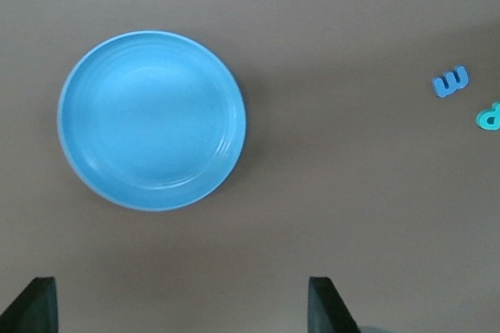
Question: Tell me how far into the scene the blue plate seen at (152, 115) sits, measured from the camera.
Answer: 468mm.

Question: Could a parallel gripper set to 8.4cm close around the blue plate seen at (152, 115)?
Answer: No.

